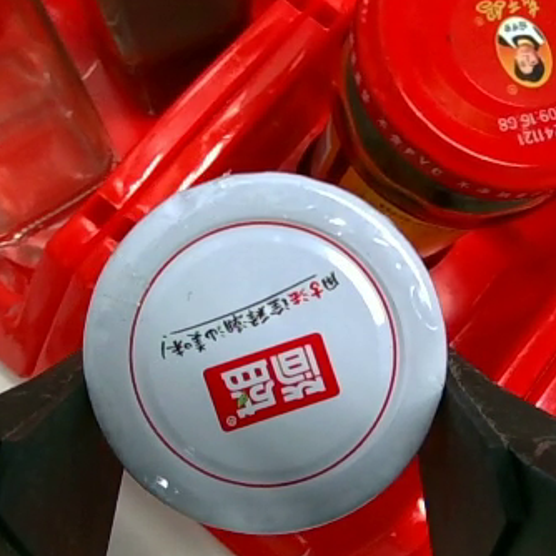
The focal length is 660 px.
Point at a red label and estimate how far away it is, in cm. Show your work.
Position in the image: (270, 383)
Edge pixels: (214, 402), (330, 363)
Size in the image = √((330 − 214)² + (402 − 363)²) = 122 px
Real size ≈ 2.1 cm
Distance = focal length × real size / size in the image = 660 × 2.1 / 122 = 11.4 cm
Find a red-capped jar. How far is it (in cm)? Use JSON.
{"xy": [493, 84], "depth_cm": 13.4}
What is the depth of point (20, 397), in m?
0.10
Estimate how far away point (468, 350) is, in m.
0.22
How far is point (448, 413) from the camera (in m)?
0.11
